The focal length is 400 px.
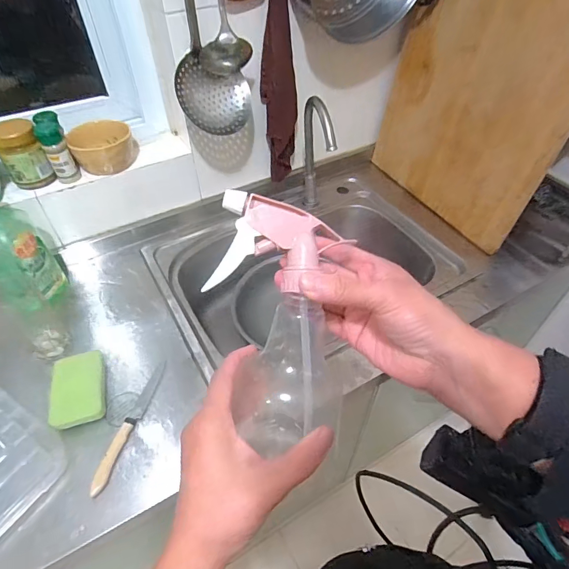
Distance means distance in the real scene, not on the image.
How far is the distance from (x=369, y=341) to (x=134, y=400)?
476 millimetres

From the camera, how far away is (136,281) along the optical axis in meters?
0.802

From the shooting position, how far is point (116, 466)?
1.828ft

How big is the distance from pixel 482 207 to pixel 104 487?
0.821 m

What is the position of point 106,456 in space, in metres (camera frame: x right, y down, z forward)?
(-0.249, 0.241, 0.559)

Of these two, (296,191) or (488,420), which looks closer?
(488,420)

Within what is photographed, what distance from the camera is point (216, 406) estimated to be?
0.271 meters

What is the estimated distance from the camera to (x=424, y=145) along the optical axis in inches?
34.52

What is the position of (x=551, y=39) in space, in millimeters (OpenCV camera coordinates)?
(413, -380, 616)

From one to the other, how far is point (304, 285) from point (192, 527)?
0.160 metres

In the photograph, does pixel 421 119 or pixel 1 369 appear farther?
pixel 421 119

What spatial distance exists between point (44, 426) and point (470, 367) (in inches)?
24.24

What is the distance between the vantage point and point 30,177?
0.716 meters

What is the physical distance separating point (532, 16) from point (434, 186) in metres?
0.336

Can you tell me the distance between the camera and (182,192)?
35.28 inches

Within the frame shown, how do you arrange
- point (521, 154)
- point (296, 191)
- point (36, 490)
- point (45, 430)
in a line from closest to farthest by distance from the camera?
point (36, 490) < point (45, 430) < point (521, 154) < point (296, 191)

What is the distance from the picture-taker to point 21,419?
60.3cm

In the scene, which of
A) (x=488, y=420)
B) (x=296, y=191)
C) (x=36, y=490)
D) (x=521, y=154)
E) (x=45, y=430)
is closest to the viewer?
(x=488, y=420)

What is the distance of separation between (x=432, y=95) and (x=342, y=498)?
1019 millimetres

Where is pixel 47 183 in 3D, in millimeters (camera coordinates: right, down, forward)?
(-444, -189, 745)

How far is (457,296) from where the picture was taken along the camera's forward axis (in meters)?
0.747

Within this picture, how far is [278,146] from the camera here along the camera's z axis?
878 millimetres

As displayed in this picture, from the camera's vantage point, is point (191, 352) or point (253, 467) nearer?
point (253, 467)
